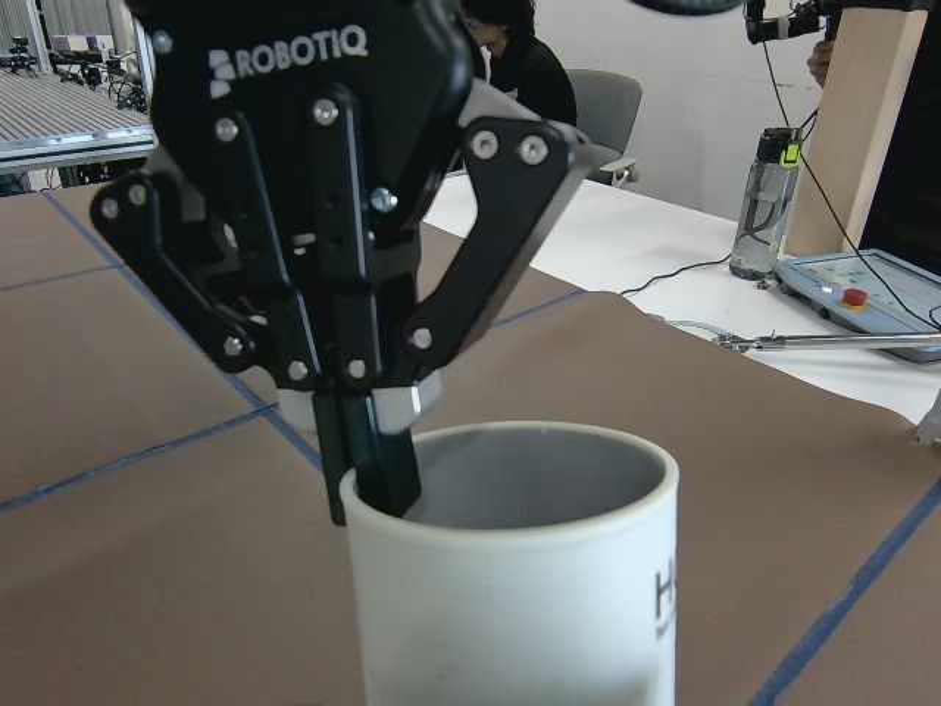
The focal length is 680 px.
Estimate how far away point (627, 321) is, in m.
0.725
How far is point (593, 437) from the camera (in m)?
0.177
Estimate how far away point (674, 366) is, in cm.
64.2
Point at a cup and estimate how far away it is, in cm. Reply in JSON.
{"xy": [521, 589], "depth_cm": 13.7}
